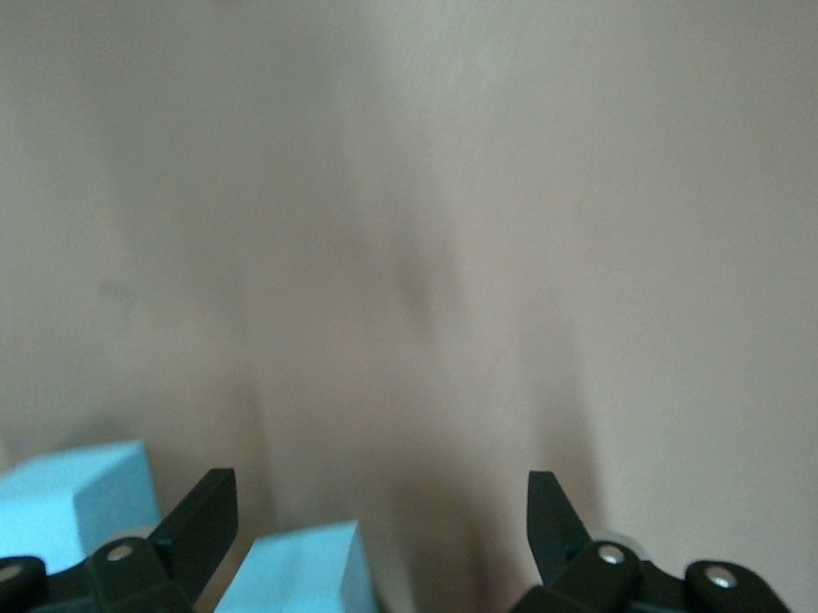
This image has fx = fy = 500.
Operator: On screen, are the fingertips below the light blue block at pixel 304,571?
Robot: No.
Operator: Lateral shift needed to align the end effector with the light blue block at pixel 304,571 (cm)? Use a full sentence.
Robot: The lateral shift required before the jaws line up with the light blue block at pixel 304,571 is 4.0 cm left.
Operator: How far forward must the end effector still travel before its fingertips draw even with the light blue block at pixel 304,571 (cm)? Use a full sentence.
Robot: Looking down the gripper's axis, the fingertips are behind the light blue block at pixel 304,571 by 5.9 cm.
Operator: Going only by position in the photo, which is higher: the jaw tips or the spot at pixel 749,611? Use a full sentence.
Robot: In the photo, the jaw tips appear higher than the spot at pixel 749,611.
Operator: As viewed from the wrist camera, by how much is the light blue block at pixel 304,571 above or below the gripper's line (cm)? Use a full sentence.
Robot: The vertical component of the light blue block at pixel 304,571's offset from the gripper axis, in the wrist image, is 6.4 cm down.
